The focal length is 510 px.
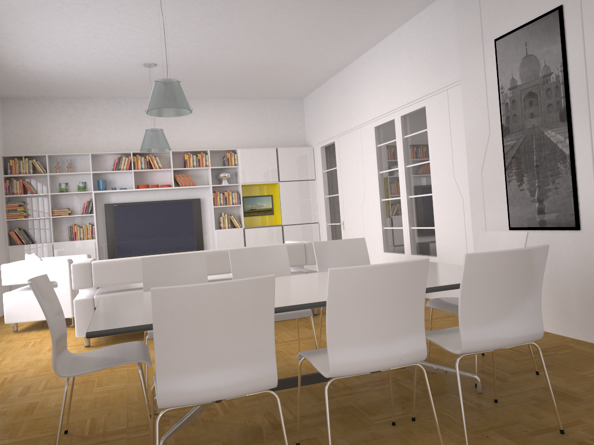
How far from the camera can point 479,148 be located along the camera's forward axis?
16.7 feet

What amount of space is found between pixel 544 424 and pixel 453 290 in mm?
3373

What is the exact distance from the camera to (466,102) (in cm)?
525

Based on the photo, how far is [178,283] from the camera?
3850mm

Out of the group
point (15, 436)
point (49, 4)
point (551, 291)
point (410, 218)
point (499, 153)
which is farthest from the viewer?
point (410, 218)

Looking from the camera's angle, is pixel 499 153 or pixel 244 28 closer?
pixel 499 153

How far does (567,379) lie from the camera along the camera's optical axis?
3227mm

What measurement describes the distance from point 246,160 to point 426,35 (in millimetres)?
4358

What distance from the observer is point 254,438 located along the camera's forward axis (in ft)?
8.87

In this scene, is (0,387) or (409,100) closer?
(0,387)

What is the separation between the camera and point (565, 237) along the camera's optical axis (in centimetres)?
416

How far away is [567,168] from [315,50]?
4255mm

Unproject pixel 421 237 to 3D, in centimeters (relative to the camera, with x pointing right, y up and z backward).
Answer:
(160, -33, -660)

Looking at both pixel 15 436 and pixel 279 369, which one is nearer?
pixel 15 436

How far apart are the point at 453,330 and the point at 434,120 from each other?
3.82 meters

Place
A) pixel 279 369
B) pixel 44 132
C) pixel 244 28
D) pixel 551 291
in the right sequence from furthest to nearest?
pixel 44 132, pixel 244 28, pixel 551 291, pixel 279 369

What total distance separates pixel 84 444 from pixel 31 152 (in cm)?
721

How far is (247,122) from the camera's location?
9947mm

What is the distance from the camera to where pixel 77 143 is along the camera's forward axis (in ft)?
29.5

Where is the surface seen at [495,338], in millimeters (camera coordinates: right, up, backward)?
(925, -589, -2396)

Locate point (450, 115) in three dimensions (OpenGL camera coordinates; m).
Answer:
(1.72, 1.09, -5.78)

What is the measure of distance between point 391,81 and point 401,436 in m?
5.30

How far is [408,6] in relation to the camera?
19.7 feet
